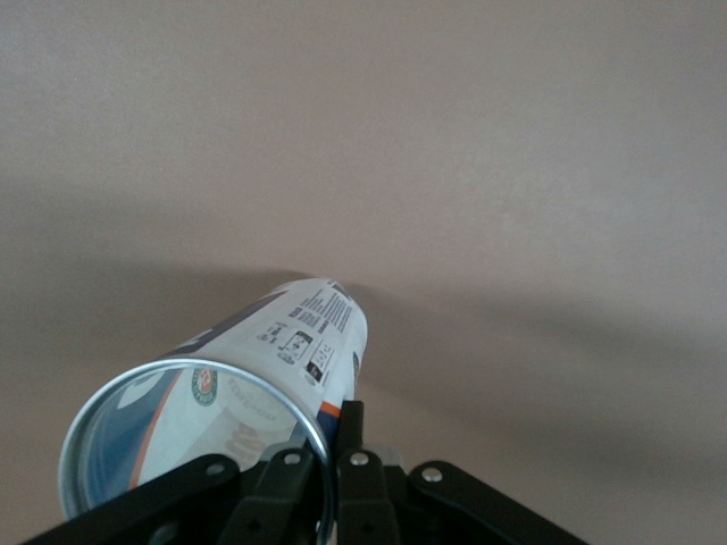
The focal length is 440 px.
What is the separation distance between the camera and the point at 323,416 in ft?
0.437

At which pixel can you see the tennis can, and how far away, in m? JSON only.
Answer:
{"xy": [217, 399], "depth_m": 0.193}

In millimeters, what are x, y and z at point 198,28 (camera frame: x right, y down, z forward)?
(-118, -173, 304)

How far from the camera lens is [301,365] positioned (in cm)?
14.4

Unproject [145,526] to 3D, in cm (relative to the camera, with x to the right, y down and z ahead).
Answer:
(-4.6, 5.2, 9.1)

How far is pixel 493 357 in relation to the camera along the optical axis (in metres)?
0.371

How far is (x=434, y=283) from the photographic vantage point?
0.354 m

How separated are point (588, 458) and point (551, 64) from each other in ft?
1.115

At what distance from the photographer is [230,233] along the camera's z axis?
1.088 ft

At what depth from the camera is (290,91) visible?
31.7cm

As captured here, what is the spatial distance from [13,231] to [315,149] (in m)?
0.227

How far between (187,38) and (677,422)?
518 mm

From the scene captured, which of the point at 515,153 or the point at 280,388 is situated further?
the point at 515,153

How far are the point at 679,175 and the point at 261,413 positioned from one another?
14.67 inches

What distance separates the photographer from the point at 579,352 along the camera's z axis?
0.378 m

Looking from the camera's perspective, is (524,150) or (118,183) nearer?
(118,183)

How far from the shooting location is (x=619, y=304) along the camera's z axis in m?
0.374

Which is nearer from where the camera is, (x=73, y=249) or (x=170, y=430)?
(x=170, y=430)
